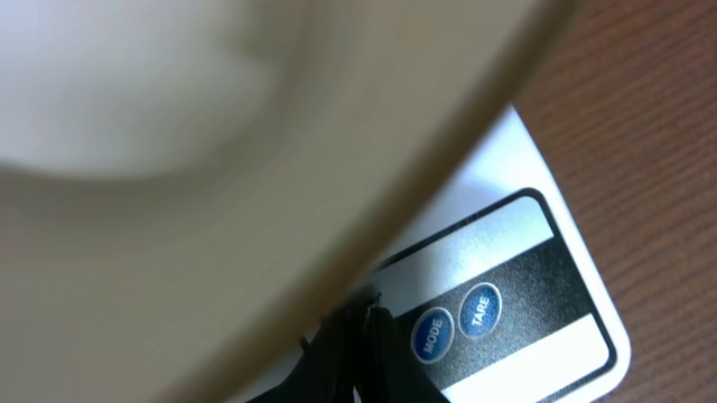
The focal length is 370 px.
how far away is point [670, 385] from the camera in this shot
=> 11 centimeters
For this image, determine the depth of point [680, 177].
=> 12 centimeters
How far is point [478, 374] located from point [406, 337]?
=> 2 centimeters
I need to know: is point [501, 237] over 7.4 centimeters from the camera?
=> yes
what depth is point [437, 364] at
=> 10 centimeters
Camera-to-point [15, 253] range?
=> 10 centimeters
